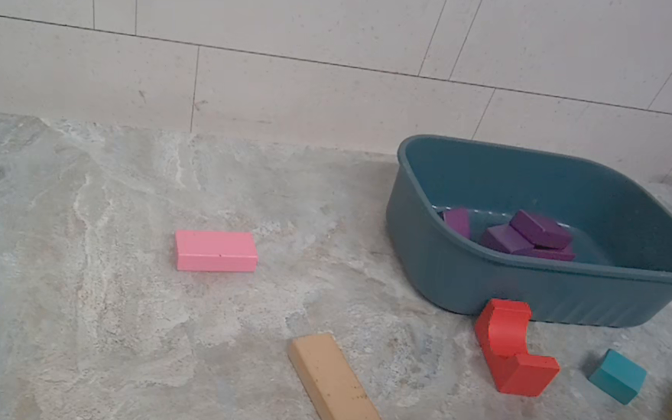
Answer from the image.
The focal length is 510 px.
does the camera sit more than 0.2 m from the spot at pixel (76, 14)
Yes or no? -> Yes.
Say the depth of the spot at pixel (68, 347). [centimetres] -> 28
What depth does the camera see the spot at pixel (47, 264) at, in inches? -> 13
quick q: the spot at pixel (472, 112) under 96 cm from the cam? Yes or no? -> Yes.
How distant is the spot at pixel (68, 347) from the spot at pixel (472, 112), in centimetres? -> 50
